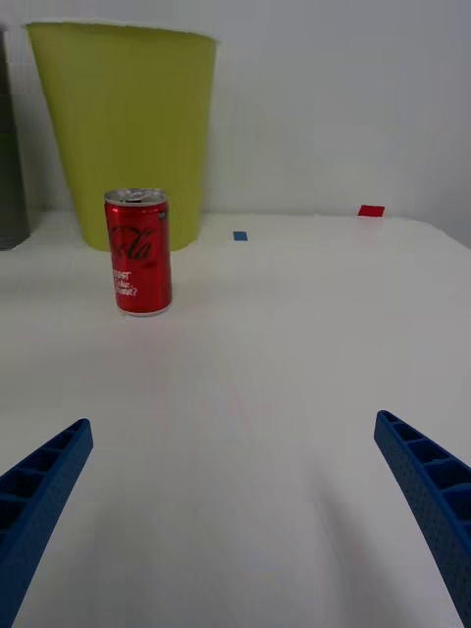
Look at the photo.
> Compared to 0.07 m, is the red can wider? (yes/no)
no
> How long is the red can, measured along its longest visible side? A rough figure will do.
0.11 m
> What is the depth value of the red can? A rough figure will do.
0.32 m
